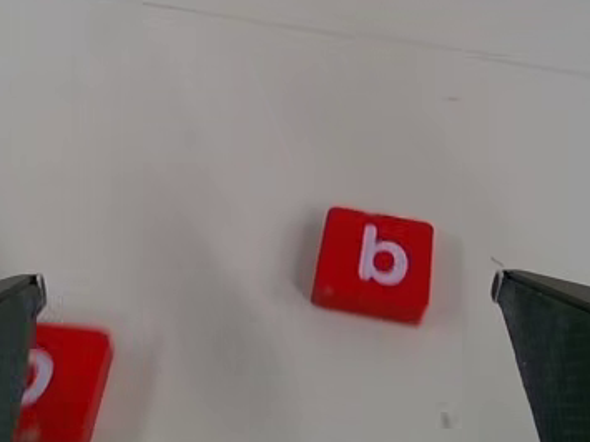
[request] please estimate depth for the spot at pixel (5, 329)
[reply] I'd say 8.5 cm.
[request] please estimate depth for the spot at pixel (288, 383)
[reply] I'd say 17.5 cm.
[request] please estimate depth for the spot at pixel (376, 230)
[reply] I'd say 19.5 cm.
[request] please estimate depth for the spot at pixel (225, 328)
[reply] I'd say 18.3 cm.
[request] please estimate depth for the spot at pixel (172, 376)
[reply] I'd say 17.2 cm.
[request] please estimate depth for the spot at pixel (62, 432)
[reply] I'd say 15.0 cm.
